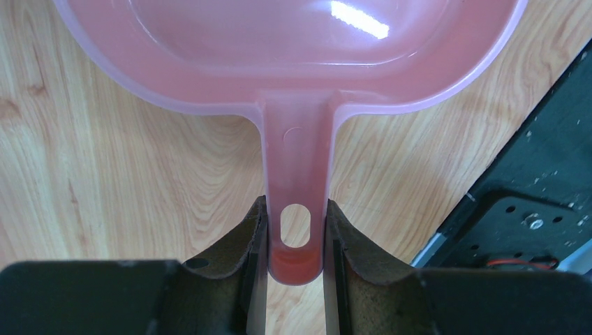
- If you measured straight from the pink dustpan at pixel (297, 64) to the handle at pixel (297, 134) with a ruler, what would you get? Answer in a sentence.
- As the crow flies, the pink dustpan at pixel (297, 64) to the handle at pixel (297, 134) is 3.4 cm.
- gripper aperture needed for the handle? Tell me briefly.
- Edge to edge, the handle spans 2.4 cm.
